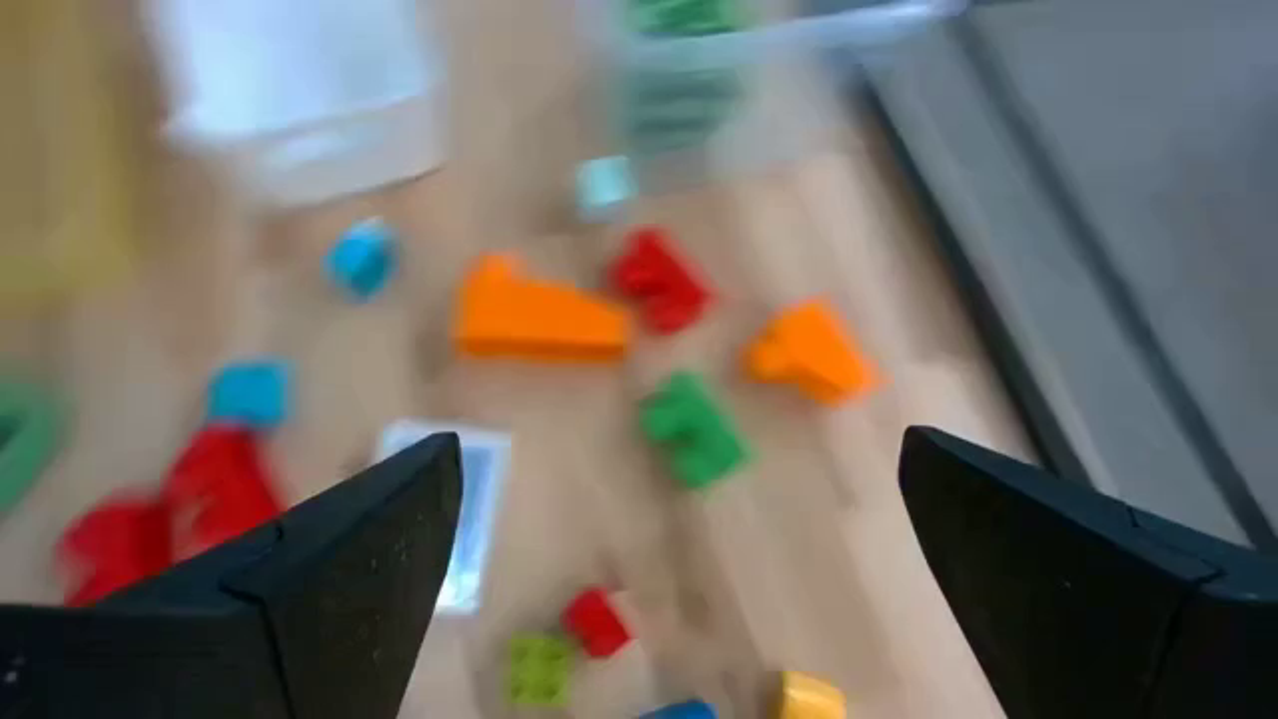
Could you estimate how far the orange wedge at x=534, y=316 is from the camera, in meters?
0.366 m.
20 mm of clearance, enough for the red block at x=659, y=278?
No.
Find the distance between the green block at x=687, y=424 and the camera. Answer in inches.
14.3 in.
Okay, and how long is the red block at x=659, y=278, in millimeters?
64 mm.
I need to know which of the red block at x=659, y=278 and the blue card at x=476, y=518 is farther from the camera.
The red block.
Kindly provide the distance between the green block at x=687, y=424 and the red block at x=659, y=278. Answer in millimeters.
90 mm.
